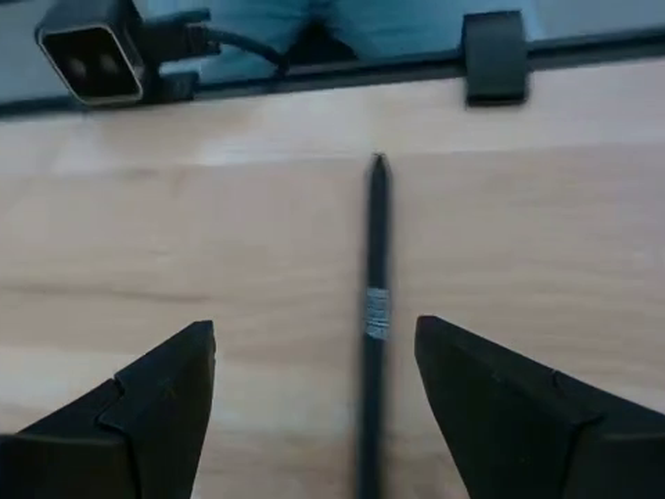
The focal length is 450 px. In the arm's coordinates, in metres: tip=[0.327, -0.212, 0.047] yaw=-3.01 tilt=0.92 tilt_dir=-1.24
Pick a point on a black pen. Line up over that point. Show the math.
Black pen: at (374, 312)
Where the gripper would land: (340, 386)
Offset right in the image ≈ 0.014 m
Offset up in the image ≈ 0.025 m
Image right, in the arm's axes = (cos(yaw), sin(yaw)) = (cos(-3.01), sin(-3.01)) = (-0.991, -0.131)
Image up, in the arm's axes = (-sin(yaw), cos(yaw)) = (0.131, -0.991)
Move = offset right · image right + offset up · image up = 0.014 · (-0.991, -0.131) + 0.025 · (0.131, -0.991) = (-0.011, -0.027) m
Target = tip + move = (0.327, -0.212) + (-0.011, -0.027) = (0.316, -0.239) m
Length of the move = √((-0.011)² + (-0.027)²) = 0.029 m
Lined up to begin with (within 0.02 m)? 0.029 ≥ 0.02, so no
